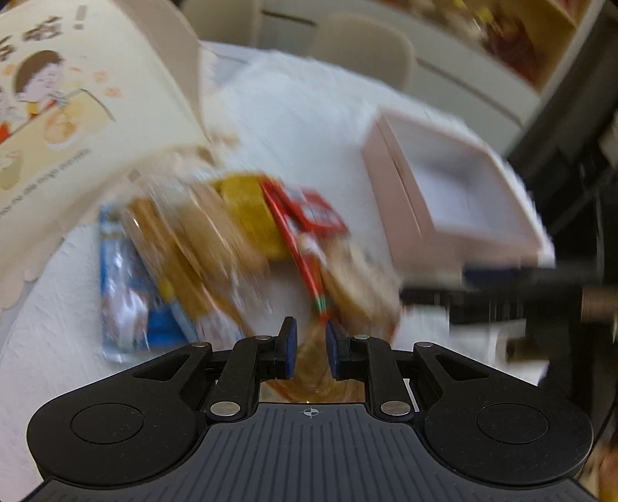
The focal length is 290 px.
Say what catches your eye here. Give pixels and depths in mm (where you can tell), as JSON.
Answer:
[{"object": "clear-wrapped golden snack", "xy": [316, 371]}, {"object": "blue packet", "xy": [123, 277], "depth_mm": 179}]

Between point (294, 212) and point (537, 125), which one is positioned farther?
point (537, 125)

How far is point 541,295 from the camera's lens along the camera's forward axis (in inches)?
4.84

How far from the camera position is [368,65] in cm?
82.8

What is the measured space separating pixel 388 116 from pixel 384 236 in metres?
0.162

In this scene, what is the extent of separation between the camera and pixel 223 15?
86.5 cm

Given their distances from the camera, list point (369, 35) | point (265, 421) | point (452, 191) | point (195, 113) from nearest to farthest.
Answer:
point (265, 421)
point (195, 113)
point (452, 191)
point (369, 35)

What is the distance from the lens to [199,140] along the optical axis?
287 millimetres

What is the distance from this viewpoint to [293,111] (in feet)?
1.274

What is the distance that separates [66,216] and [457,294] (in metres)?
0.325

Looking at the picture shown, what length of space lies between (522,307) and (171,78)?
35.6 cm

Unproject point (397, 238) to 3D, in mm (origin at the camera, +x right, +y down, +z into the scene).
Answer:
(84, -16, 269)

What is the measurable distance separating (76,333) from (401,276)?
11.66 inches

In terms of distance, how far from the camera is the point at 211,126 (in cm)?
30.4

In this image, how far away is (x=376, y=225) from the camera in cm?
30.2

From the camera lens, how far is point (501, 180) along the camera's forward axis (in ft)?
1.118

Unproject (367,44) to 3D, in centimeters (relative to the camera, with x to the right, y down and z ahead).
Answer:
(19.7, -72.1, 78.2)

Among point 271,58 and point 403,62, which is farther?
point 403,62
